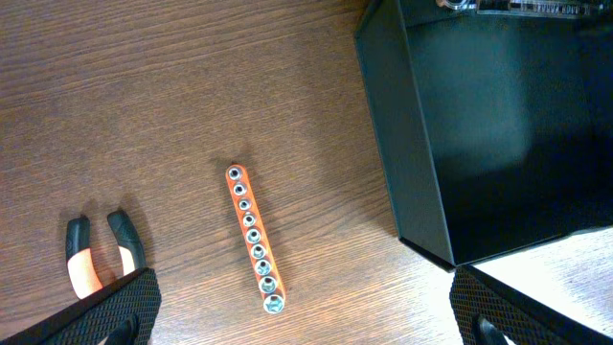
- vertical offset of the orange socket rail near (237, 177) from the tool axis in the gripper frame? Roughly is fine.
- 37 mm down
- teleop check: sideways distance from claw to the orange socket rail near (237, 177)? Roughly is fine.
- 54 mm to the left
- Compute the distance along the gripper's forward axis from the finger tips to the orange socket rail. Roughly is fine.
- around 143 mm
